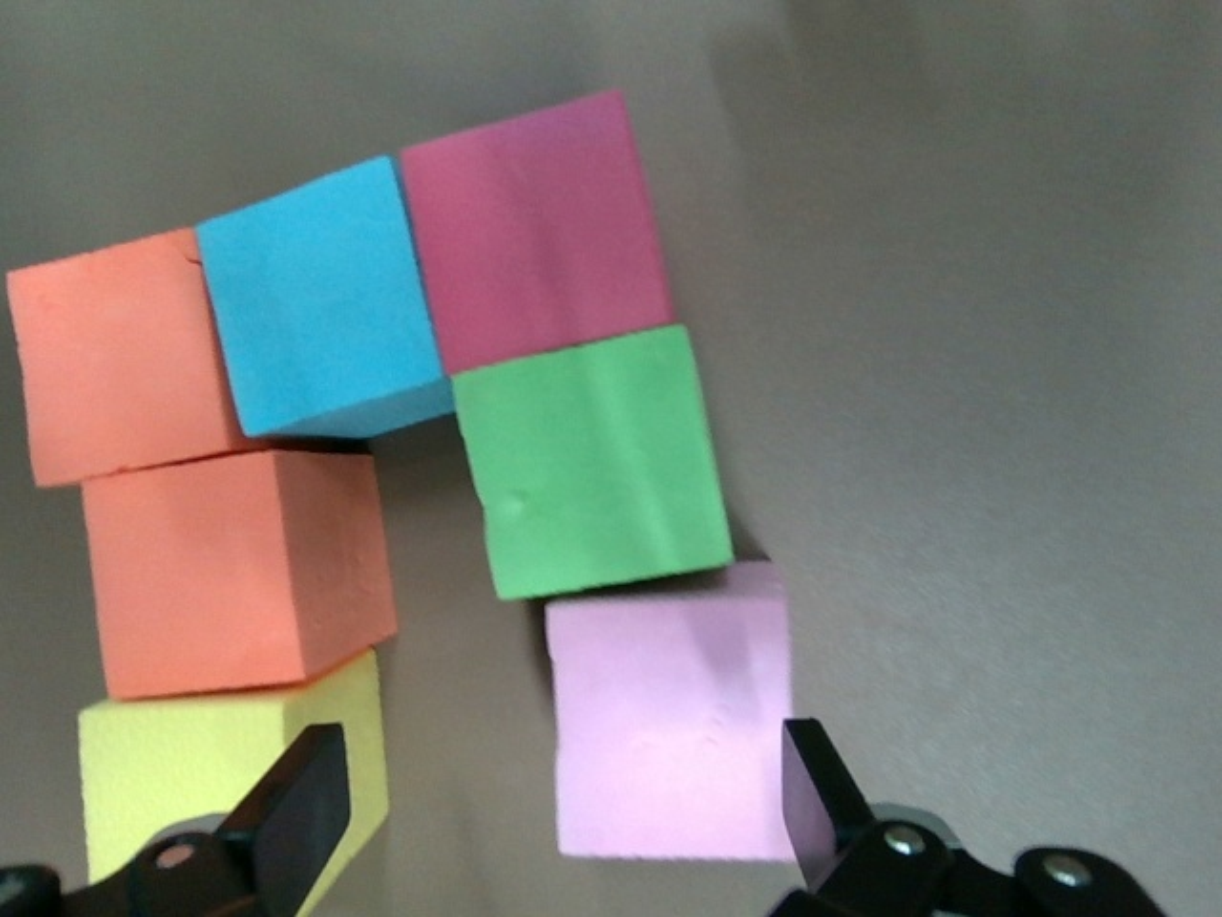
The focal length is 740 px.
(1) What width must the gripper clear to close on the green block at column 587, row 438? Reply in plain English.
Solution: The green block at column 587, row 438: about 5.9 centimeters.
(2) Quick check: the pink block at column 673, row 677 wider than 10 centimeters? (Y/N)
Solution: N
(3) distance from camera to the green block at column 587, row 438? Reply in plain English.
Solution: The green block at column 587, row 438 sits about 18.2 centimeters away.
